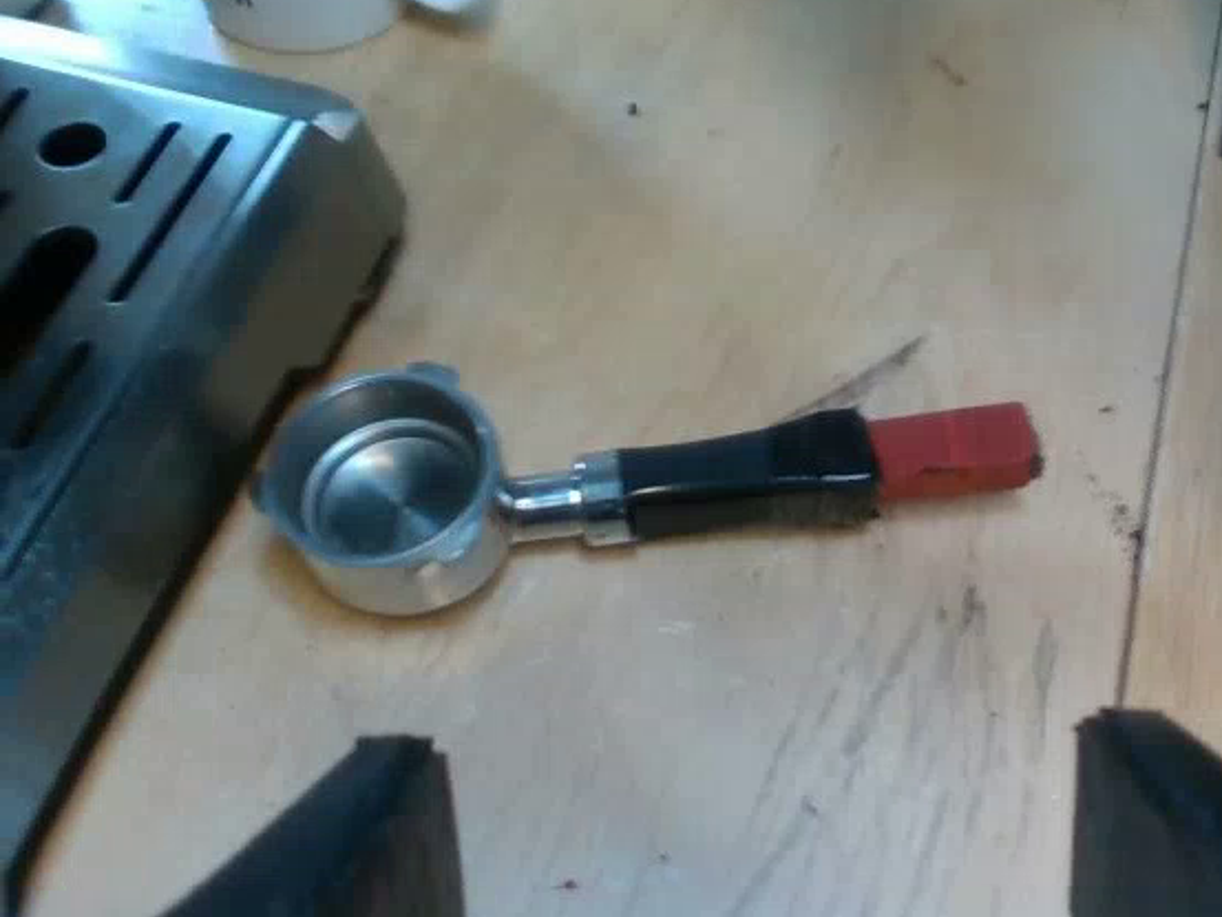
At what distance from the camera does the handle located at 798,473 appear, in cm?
36.8 cm.
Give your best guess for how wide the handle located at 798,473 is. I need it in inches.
1.0 in.
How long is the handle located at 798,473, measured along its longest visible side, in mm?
70 mm.
